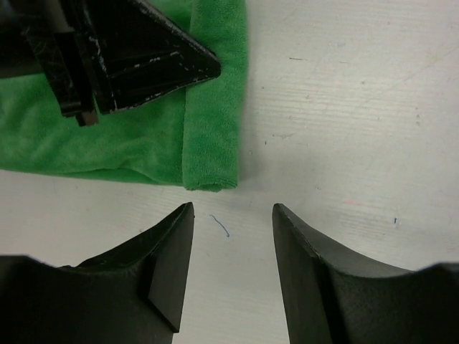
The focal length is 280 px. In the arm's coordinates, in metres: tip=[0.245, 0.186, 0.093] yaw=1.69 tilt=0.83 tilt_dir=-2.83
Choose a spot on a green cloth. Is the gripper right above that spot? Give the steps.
Green cloth: at (179, 140)
Spot straight below the gripper: (255, 191)
Gap right in the picture ≈ -0.052 m
Gap up in the picture ≈ 0.042 m
Picture right, in the arm's axes = (cos(yaw), sin(yaw)) = (cos(1.69), sin(1.69)) = (-0.119, 0.993)
Picture up, in the arm's axes = (-sin(yaw), cos(yaw)) = (-0.993, -0.119)
Move = gap right × picture right + gap up × picture up = -0.052 × (-0.119, 0.993) + 0.042 × (-0.993, -0.119) = (-0.036, -0.057) m
Target = tip + move = (0.245, 0.186) + (-0.036, -0.057) = (0.209, 0.129) m
Distance to move = √((-0.036)² + (-0.057)²) = 0.067 m
Lined up (within 0.02 m)? 0.067 ≥ 0.02, so no
